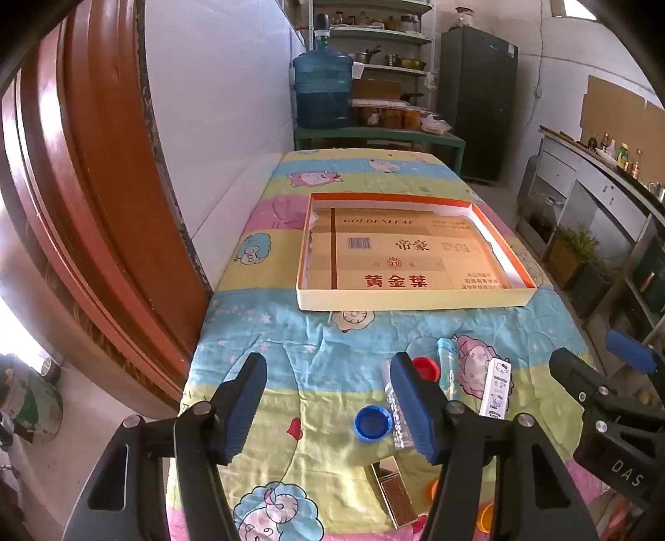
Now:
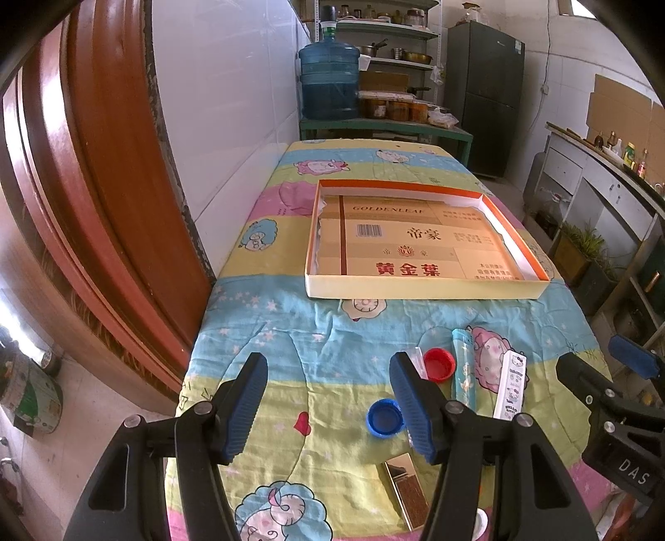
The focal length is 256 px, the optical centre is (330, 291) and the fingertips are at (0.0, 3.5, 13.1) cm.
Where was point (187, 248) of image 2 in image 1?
[185, 263]
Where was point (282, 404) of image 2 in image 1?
[276, 410]
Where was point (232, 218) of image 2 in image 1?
[227, 232]
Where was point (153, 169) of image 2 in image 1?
[151, 190]
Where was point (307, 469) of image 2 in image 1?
[299, 470]
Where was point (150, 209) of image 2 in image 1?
[150, 229]
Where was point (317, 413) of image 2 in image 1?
[308, 419]
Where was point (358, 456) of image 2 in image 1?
[347, 458]
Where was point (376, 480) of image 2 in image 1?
[364, 480]
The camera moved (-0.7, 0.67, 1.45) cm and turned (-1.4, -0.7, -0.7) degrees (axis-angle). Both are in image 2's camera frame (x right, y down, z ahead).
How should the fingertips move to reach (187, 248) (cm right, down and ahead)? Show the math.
In image 1: (185, 263)
Lens distortion: too large to triangulate
Estimated depth ≈ 22.3 cm
Right of the camera ≈ -14.2 cm
Down from the camera ≈ -4.3 cm
Offset = (right, down, depth) − fingertips = (-14.2, -4.3, 22.3) − (0.0, 3.5, 13.1) = (-14.2, -7.8, 9.2) cm
Between the fingers? no
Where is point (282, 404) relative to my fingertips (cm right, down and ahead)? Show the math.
In image 1: (276, 410)
Lens distortion: small
With the camera's turn undone = (276, 410) rotated by (1.4, 0.7, 0.7) degrees = (278, 402)
Parallax in x = 278 − 282 = -4 px, too small to triangulate
Estimated depth ≈ 18.7 cm
Right of the camera ≈ -3.8 cm
Down from the camera ≈ 9.0 cm
Offset = (right, down, depth) − fingertips = (-3.8, 9.0, 18.7) − (0.0, 3.5, 13.1) = (-3.8, 5.5, 5.6) cm
Between the fingers? no
